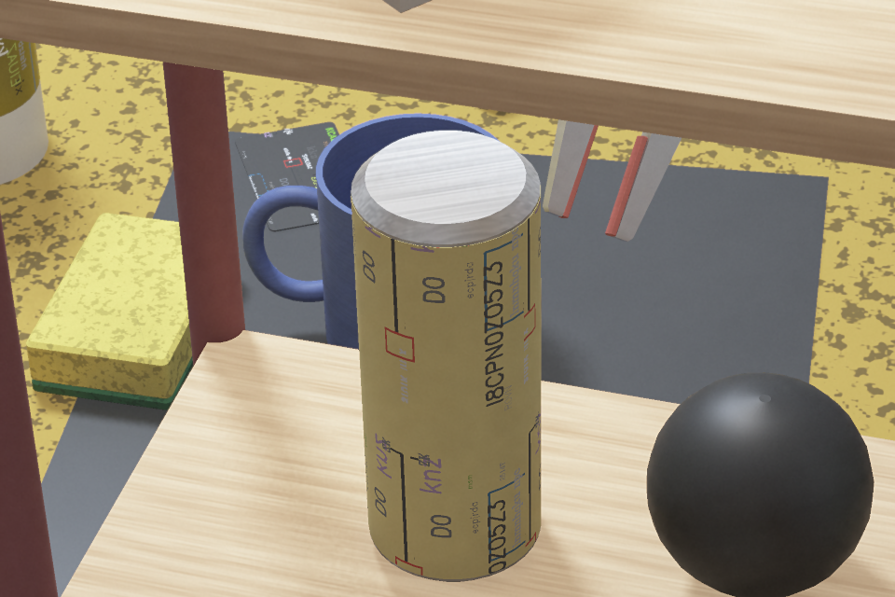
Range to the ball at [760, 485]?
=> 2.6ft
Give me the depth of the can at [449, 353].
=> 2.5ft
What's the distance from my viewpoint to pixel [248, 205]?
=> 4.6ft
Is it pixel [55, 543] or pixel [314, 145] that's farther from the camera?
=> Pixel [314, 145]
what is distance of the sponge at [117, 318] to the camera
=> 4.2ft
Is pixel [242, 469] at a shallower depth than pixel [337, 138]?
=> Yes
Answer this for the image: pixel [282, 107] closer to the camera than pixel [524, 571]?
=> No
